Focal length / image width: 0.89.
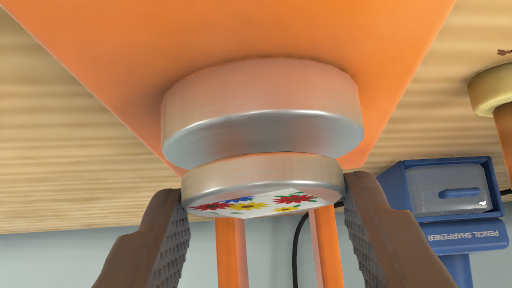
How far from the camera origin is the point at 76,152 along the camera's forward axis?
28.3 cm

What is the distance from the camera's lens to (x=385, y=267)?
0.349 feet

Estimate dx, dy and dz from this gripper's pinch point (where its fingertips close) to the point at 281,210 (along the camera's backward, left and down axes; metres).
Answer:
(-0.006, -0.006, 0.003)

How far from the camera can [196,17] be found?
0.398 feet

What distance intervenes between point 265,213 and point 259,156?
0.149 feet

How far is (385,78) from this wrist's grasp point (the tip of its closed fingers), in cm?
6.4

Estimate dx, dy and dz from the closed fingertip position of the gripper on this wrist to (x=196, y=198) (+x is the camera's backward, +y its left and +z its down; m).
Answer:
(0.023, 0.021, -0.005)

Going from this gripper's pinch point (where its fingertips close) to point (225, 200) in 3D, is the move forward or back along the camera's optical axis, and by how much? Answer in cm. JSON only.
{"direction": "back", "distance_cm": 2.0}

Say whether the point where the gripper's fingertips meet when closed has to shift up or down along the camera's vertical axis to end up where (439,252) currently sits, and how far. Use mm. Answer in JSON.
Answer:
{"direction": "down", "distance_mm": 61}

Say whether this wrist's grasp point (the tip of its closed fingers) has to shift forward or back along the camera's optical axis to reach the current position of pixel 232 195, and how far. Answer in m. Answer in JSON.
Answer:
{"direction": "back", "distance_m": 0.025}

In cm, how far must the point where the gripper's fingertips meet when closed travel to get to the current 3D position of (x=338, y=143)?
3.7

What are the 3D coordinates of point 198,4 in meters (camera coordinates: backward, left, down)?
(-0.116, 0.015, -0.035)

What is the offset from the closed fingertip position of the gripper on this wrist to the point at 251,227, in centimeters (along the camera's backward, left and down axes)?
(-43.5, 0.9, 8.7)

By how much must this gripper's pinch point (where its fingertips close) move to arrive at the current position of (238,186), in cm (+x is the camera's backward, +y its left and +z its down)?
(3.1, 0.8, -0.9)

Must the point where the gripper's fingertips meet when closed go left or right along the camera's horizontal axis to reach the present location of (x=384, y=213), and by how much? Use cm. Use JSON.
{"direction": "right", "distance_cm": 3.2}

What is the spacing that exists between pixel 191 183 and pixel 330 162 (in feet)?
0.143

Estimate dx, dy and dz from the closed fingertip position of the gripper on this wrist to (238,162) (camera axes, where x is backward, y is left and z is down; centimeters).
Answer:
(2.9, 0.8, -1.6)

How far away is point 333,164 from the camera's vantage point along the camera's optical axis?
0.144 meters

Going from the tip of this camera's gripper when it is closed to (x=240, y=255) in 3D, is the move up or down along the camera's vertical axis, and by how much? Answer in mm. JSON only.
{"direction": "down", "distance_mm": 37}
